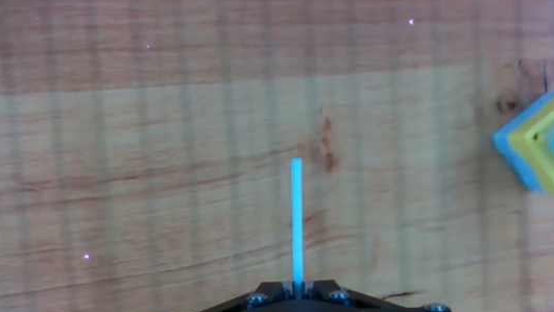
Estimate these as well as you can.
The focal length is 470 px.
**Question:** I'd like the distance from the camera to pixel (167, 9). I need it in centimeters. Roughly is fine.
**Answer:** 45 cm from the camera.

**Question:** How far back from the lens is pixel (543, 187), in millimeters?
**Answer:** About 413 mm from the camera.

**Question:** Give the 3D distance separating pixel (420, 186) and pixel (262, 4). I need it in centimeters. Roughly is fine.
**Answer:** I'd say 23 cm.

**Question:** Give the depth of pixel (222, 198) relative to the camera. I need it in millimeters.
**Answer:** Roughly 456 mm from the viewpoint.

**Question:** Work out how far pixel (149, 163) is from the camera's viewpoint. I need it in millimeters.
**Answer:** Roughly 456 mm.

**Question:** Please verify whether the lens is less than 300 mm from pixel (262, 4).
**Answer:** No.

